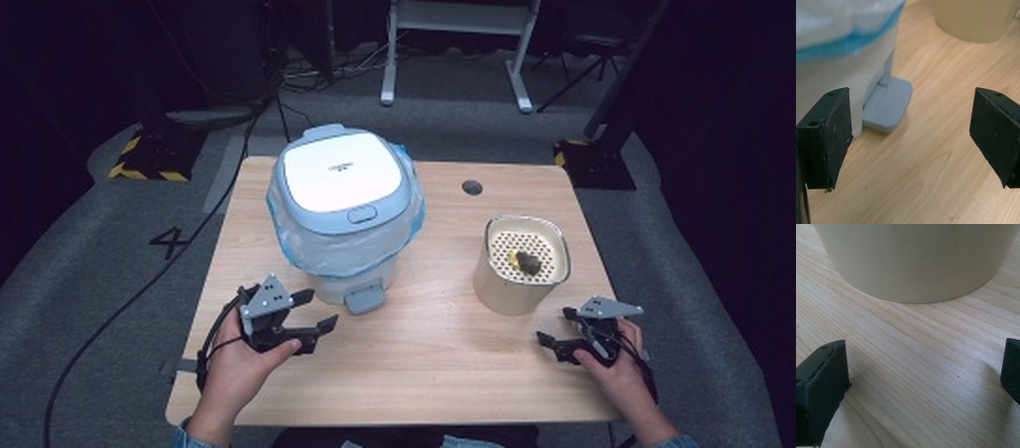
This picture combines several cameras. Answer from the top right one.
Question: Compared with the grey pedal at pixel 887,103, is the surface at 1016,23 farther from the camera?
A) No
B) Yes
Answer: B)

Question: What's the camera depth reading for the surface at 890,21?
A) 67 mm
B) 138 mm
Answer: B)

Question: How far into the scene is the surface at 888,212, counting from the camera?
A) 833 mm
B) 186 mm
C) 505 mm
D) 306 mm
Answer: B)

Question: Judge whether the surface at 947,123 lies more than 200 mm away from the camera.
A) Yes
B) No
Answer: A)

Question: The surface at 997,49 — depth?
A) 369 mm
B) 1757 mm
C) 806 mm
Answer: A)

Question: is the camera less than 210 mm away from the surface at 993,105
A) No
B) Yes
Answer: B)

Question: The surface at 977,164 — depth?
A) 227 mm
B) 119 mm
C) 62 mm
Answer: A)

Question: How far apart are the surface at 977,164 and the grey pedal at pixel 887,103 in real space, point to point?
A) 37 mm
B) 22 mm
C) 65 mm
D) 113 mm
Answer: D)

